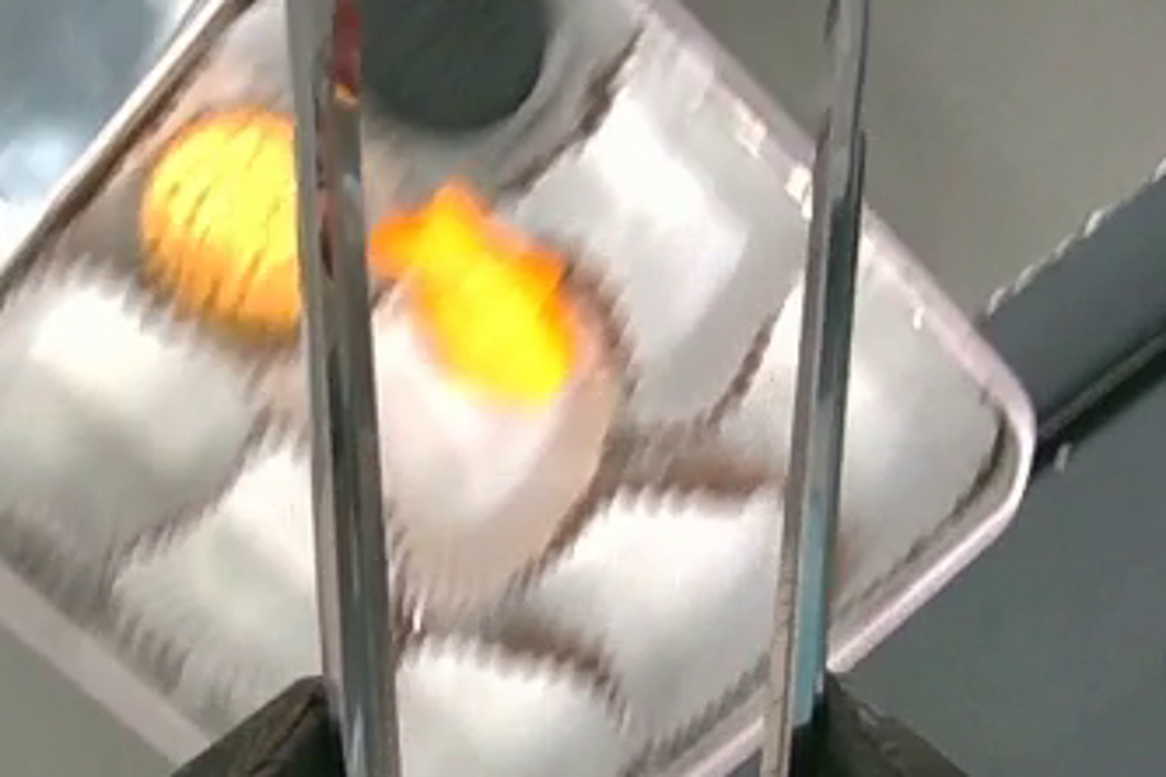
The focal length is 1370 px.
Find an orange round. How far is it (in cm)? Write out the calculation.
Pixel: (222, 180)
Edge pixels: (220, 113), (220, 320)
Apparent size = 320 − 113 = 207 px
Real size ≈ 4.4 cm
Depth = focal length × real size ÷ apparent size = 1370 × 4.4 ÷ 207 = 29.1 cm
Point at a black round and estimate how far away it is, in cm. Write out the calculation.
Pixel: (456, 22)
Edge pixels: (362, 26), (547, 26)
Apparent size = 547 − 362 = 185 px
Real size ≈ 3.9 cm
Depth = focal length × real size ÷ apparent size = 1370 × 3.9 ÷ 185 = 28.9 cm
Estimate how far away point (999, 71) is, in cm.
30.2
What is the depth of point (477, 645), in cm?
32.2
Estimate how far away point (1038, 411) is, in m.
0.33
